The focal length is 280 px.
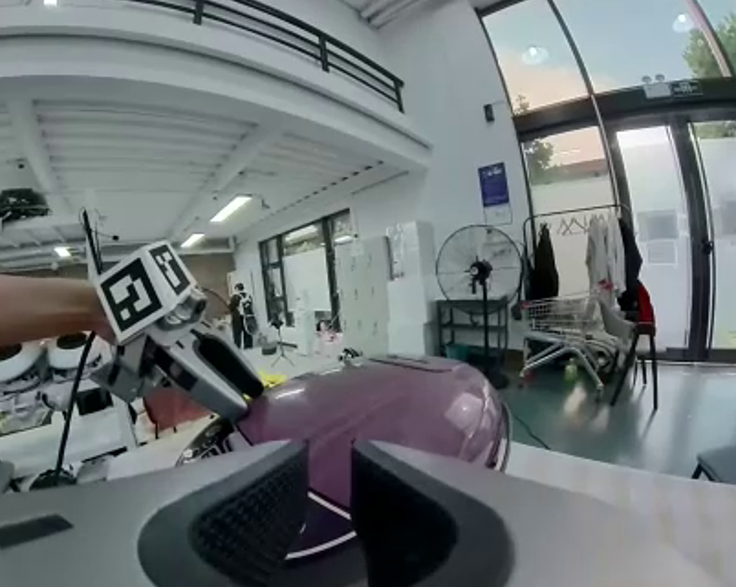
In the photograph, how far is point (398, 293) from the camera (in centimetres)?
330.1

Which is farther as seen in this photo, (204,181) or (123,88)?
(204,181)

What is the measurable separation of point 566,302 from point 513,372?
87.4 centimetres

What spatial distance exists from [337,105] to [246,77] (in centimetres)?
87.2

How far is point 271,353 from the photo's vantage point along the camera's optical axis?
5.338 m

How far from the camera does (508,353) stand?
117.66 inches

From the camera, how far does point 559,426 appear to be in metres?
1.583

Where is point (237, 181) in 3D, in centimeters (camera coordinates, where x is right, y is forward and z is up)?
(-177.8, 345.3, 157.9)

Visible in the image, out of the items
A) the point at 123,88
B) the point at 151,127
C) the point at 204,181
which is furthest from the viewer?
the point at 204,181

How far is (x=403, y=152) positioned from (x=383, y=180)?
909 mm

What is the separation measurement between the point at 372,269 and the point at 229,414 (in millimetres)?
3416

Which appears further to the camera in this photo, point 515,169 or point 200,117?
point 515,169

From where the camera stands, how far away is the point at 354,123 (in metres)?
2.352

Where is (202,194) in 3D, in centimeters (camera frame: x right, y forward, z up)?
(-231.0, 341.4, 144.2)

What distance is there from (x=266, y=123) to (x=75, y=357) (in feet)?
6.760

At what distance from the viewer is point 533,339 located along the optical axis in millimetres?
2400

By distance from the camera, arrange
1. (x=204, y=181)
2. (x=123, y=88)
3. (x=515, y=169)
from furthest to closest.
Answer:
(x=204, y=181), (x=515, y=169), (x=123, y=88)

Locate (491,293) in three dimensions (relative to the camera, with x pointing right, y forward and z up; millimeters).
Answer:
(1391, 3037, 8)

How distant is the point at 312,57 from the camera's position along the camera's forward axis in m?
2.307

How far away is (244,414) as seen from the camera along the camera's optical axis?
0.230 metres

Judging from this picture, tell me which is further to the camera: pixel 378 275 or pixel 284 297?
pixel 284 297

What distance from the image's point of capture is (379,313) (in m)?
3.579

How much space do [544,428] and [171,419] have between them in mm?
2897
